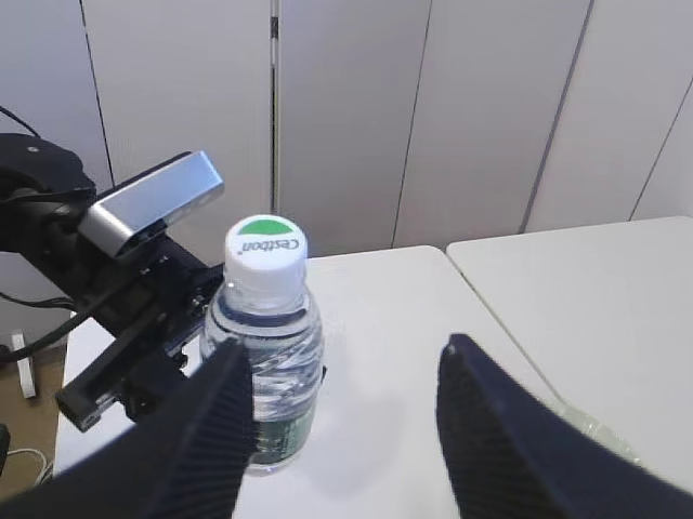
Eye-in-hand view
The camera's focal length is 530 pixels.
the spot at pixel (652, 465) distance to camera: 64.1 centimeters
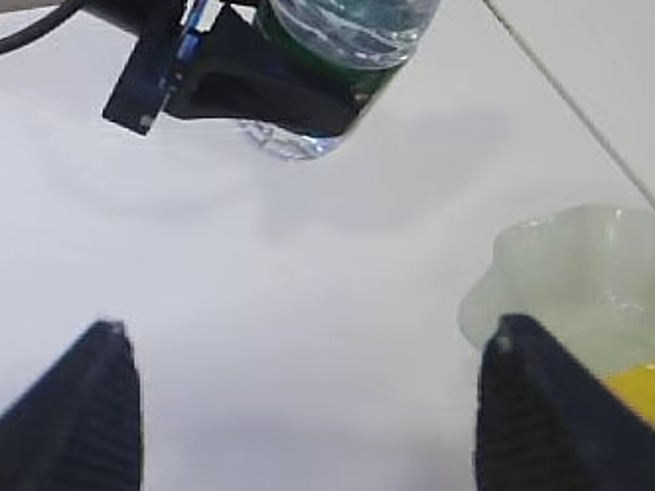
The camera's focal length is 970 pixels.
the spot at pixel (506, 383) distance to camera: 10.7 centimeters
